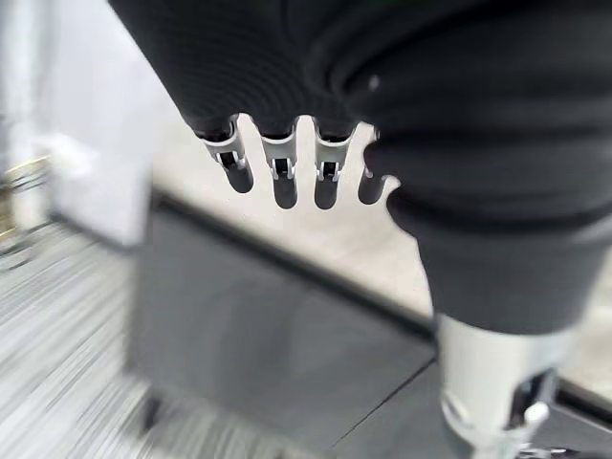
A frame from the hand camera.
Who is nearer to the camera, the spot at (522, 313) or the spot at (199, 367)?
spot at (522, 313)
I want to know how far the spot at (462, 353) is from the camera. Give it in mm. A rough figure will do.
88
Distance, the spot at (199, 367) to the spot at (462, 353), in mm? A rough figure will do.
469
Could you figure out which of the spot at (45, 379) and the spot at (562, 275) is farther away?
spot at (45, 379)
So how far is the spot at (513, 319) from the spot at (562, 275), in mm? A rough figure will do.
16
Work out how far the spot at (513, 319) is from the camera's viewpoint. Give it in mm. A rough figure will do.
72
